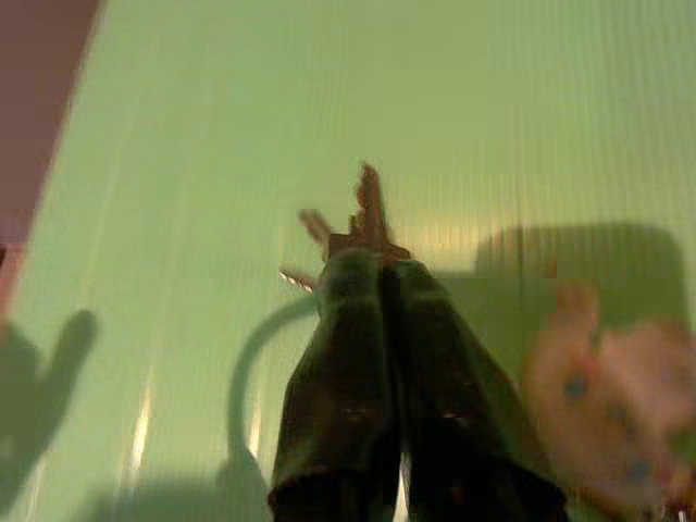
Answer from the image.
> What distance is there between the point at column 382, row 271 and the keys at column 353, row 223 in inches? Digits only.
1.0
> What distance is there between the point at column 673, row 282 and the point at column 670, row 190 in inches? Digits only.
0.9
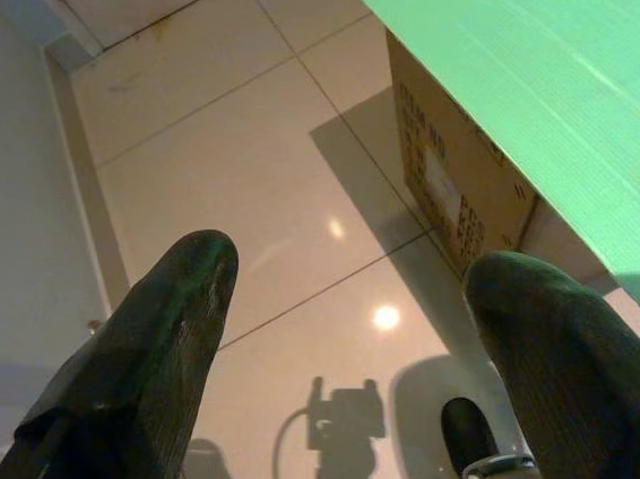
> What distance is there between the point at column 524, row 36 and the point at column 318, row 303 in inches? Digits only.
22.2
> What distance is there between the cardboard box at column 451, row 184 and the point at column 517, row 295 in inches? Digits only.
20.0
